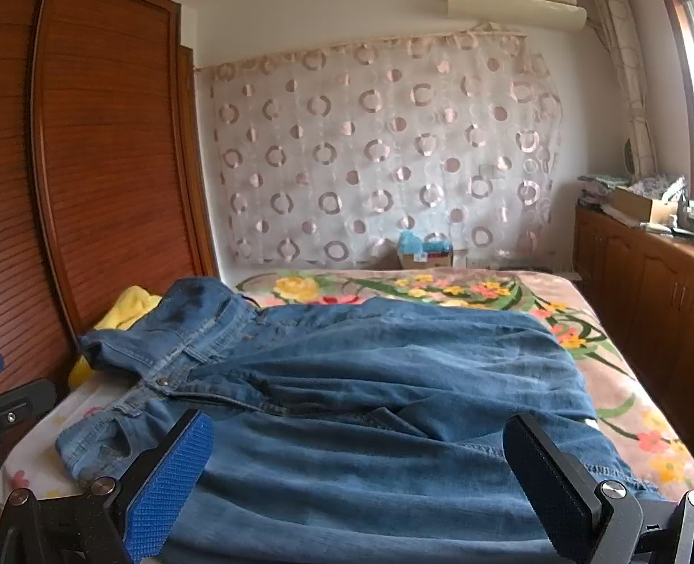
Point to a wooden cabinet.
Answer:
[687,304]

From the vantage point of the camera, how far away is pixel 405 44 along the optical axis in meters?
1.541

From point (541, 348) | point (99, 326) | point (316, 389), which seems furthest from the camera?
point (99, 326)

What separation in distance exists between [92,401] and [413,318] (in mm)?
475

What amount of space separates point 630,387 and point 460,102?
1617 millimetres

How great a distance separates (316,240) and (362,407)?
5.657 feet

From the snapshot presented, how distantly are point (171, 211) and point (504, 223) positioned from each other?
162.7 cm

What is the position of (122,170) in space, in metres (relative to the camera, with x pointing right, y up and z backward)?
(-0.685, 0.355, -0.876)

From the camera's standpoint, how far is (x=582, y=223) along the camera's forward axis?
1.598m

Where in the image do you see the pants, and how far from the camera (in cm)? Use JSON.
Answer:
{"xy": [368, 419], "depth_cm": 32.3}

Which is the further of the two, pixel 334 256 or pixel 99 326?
pixel 334 256

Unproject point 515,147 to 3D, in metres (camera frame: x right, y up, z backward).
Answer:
(0.882, 0.733, -1.620)

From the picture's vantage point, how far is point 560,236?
1.724m

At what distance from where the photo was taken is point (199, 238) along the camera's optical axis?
50.99 inches

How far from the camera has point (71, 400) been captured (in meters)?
0.360

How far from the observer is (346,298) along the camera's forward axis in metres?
1.303

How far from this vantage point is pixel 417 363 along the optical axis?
1.277 ft

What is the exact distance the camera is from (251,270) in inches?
83.41

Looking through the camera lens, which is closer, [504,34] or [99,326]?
[99,326]
